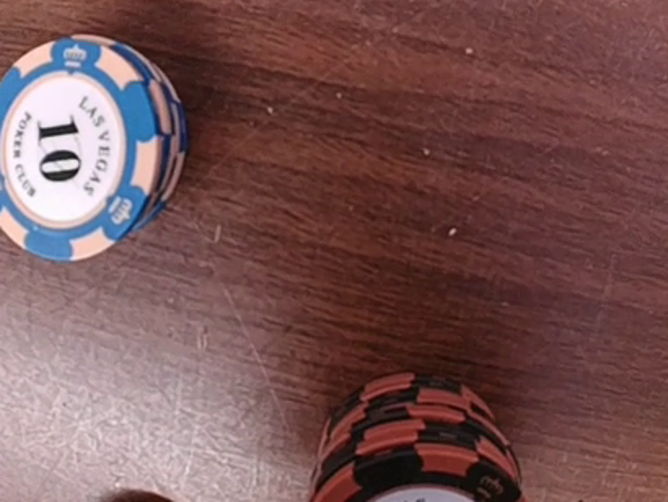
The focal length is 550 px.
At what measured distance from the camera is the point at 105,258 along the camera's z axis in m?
0.11

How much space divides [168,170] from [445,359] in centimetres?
6.5

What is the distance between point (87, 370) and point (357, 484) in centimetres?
6.9

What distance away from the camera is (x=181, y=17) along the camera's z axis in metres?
0.10

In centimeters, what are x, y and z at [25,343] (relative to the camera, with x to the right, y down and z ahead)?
(-7.3, 2.1, 11.6)

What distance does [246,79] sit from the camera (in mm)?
103

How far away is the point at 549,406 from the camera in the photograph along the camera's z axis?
11.0 centimetres

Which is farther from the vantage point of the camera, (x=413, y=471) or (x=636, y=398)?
(x=636, y=398)

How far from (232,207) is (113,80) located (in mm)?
34

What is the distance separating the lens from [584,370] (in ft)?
0.35

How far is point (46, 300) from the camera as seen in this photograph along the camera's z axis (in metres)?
0.11

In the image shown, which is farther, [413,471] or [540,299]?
[540,299]

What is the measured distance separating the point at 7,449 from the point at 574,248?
0.14 metres

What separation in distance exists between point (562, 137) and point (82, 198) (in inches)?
3.57

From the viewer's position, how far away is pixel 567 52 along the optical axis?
9.7 cm

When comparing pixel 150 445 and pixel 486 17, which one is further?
pixel 150 445

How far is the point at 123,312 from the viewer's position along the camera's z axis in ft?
0.37

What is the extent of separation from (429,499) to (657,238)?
0.233ft

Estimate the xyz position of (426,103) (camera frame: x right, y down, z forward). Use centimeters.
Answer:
(1.7, -2.8, 10.1)

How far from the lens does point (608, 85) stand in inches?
3.85

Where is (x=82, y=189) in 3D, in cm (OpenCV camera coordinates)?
(-4.5, -1.1, 9.1)
